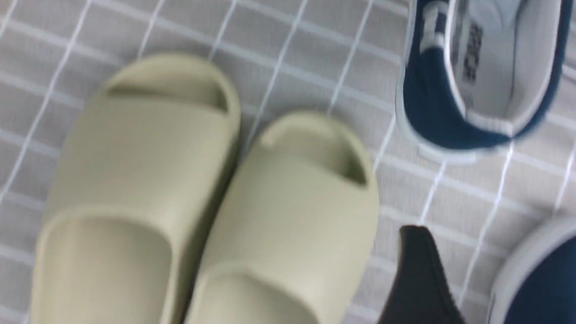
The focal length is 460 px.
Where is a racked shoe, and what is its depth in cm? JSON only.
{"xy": [484, 59], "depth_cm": 24.0}
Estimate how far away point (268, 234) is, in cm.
26.4
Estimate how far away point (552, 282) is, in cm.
34.1
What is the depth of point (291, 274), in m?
0.257
